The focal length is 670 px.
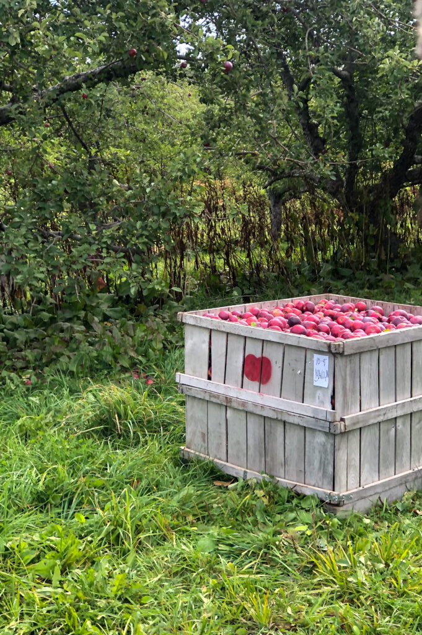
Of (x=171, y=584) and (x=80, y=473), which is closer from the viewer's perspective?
(x=171, y=584)

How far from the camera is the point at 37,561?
2627 mm

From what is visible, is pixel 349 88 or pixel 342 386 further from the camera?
pixel 349 88

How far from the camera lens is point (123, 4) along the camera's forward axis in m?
4.96

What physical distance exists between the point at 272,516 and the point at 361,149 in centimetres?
552

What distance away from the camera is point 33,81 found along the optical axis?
531 cm

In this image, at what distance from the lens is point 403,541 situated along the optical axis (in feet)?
8.95

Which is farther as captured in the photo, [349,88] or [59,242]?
[349,88]

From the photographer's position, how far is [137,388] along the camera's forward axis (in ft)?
14.8

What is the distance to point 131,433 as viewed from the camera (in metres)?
3.77

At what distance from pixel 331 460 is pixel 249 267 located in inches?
176

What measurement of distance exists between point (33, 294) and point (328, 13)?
12.2ft

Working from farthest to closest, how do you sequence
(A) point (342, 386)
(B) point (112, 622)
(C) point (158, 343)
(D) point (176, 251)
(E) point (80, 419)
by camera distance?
(D) point (176, 251) → (C) point (158, 343) → (E) point (80, 419) → (A) point (342, 386) → (B) point (112, 622)

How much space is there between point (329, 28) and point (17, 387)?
4.57 m

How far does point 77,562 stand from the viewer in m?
2.59

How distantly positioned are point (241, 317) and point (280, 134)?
4540 millimetres

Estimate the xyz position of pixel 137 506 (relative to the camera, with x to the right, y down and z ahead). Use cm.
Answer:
(-32, 83, 295)

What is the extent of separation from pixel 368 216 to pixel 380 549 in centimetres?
540

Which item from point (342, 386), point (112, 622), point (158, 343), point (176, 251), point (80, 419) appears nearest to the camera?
point (112, 622)

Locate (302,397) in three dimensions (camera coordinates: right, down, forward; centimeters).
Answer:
(42, 37, 307)

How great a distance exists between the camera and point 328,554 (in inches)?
105

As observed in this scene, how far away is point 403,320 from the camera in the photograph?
3.43 meters

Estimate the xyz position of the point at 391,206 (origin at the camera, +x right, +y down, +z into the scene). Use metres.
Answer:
(2.03, -1.25, 7.48)
